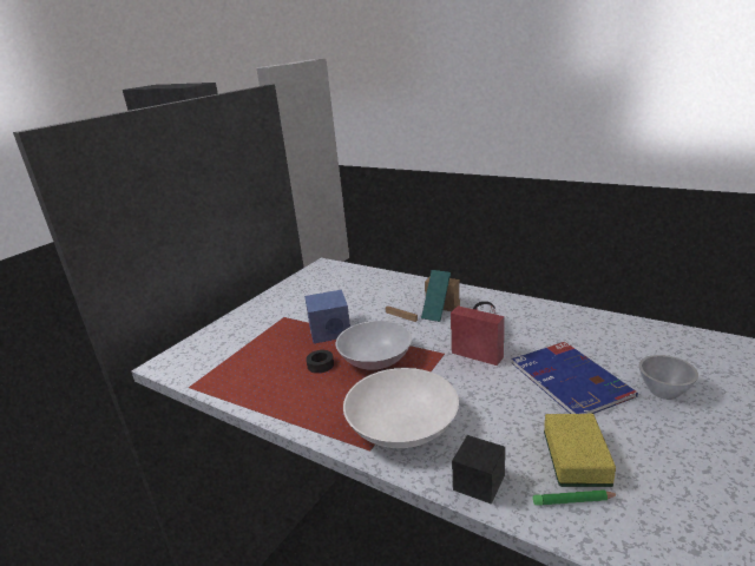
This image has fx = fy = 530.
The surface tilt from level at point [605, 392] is 0 deg.
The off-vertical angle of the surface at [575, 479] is 0 deg.
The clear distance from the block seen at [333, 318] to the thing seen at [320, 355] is 5.7 cm.
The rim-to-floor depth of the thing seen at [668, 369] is 3.9 cm.
